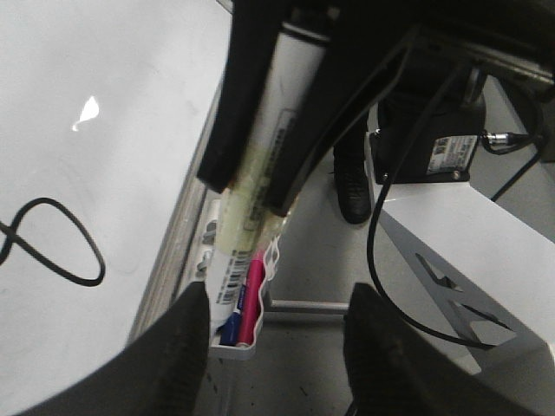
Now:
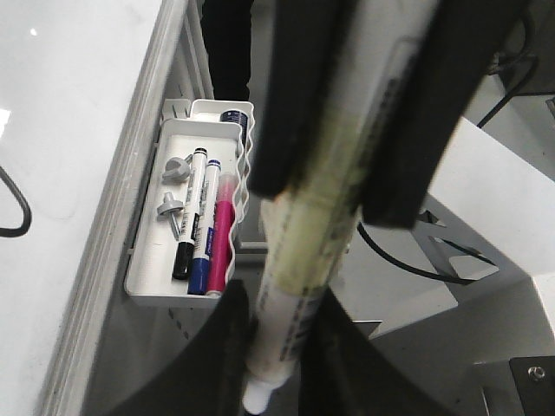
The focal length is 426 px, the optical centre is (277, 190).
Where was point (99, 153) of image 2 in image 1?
[157, 220]
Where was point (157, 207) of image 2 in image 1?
[197, 264]
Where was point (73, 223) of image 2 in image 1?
[135, 276]
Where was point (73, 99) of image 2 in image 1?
[140, 177]
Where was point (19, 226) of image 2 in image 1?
[96, 278]
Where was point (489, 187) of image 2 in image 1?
[502, 255]
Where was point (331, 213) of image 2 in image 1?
moved
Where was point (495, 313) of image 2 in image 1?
[516, 380]
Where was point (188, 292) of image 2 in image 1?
[220, 343]
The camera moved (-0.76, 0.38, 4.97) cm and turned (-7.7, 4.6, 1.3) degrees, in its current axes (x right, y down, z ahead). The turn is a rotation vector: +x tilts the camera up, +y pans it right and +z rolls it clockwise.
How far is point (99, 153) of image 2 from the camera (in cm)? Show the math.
Match in image 1: (157, 220)
Lens distortion: small
With the camera's turn undone = (157, 220) rotated by (7.7, -4.6, -1.3) degrees = (119, 166)
Disparity in x = 119 - 99 = 20 px
Pixels from centre = 119 - 277 = -158 px
Depth = (focal length × move right - pixels from centre × move ahead) / disparity = (426 × (-0.76) - (-158) × 4.97) / 20 = (-323.76 - (-785.26)) / 20 = 461.5 / 20 = 23.1 cm
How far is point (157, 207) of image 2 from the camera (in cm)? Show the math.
Match in image 1: (197, 264)
Lens distortion: small
With the camera's turn undone = (197, 264) rotated by (7.7, -4.6, -1.3) degrees = (163, 209)
Disparity in x = 163 - 157 = 6 px, too small to triangulate
Estimated depth ≈ 40.9 cm
